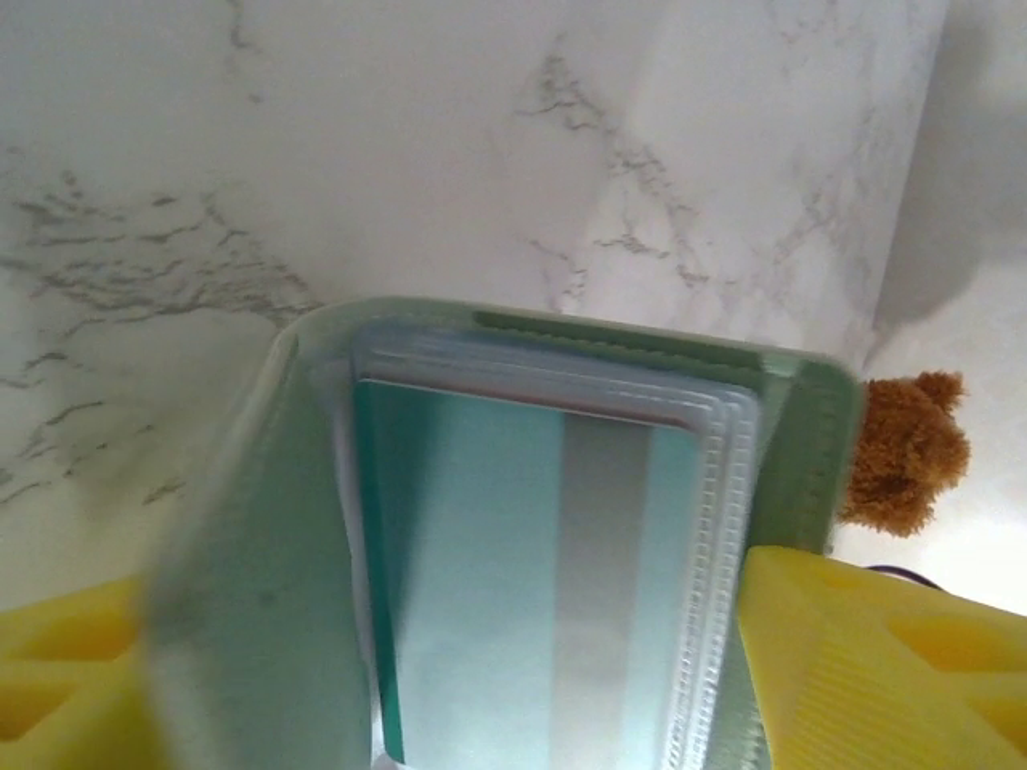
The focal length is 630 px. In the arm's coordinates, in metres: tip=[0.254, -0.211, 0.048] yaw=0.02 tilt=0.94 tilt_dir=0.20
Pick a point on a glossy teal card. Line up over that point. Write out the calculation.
Glossy teal card: at (464, 578)
Going straight down, the gripper lands at: (491, 564)
Error right in the picture ≈ 0.000 m
Error up in the picture ≈ -0.005 m
Picture right, in the arm's axes = (cos(yaw), sin(yaw)) = (cos(0.02), sin(0.02)) = (1.000, 0.020)
Picture up, in the arm's axes = (-sin(yaw), cos(yaw)) = (-0.020, 1.000)
Move = error right × picture right + error up × picture up = 0.000 × (1.000, 0.020) + (-0.005) × (-0.020, 1.000) = (0.000, -0.005) m
Target = tip + move = (0.254, -0.211) + (0.000, -0.005) = (0.254, -0.216) m
Distance to move = √(0.000² + (-0.005)²) = 0.005 m
Lined up to begin with (within 0.02 m)? 0.005 < 0.02, so yes
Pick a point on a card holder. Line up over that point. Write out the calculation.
Card holder: at (241, 544)
Going straight down, the gripper lands at: (491, 564)
Error right in the picture ≈ -0.031 m
Error up in the picture ≈ 0.015 m
Picture right, in the arm's axes = (cos(yaw), sin(yaw)) = (cos(0.02), sin(0.02)) = (1.000, 0.020)
Picture up, in the arm's axes = (-sin(yaw), cos(yaw)) = (-0.020, 1.000)
Move = error right × picture right + error up × picture up = -0.031 × (1.000, 0.020) + 0.015 × (-0.020, 1.000) = (-0.031, 0.014) m
Target = tip + move = (0.254, -0.211) + (-0.031, 0.014) = (0.223, -0.197) m
Distance to move = √((-0.031)² + 0.014²) = 0.034 m
Lined up to begin with (within 0.02 m)? 0.034 ≥ 0.02, so no
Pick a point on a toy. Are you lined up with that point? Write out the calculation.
Toy: at (909, 457)
Going straight down, the gripper lands at: (491, 564)
Error right in the picture ≈ 0.405 m
Error up in the picture ≈ -0.139 m, after correcting for the viewing angle (in raw pixels, the point is above the landing spot)
Picture right, in the arm's axes = (cos(yaw), sin(yaw)) = (cos(0.02), sin(0.02)) = (1.000, 0.020)
Picture up, in the arm's axes = (-sin(yaw), cos(yaw)) = (-0.020, 1.000)
Move = error right × picture right + error up × picture up = 0.405 × (1.000, 0.020) + (-0.139) × (-0.020, 1.000) = (0.408, -0.131) m
Target = tip + move = (0.254, -0.211) + (0.408, -0.131) = (0.662, -0.342) m
Distance to move = √(0.408² + (-0.131)²) = 0.429 m
Lined up (within 0.02 m)? 0.429 ≥ 0.02, so no
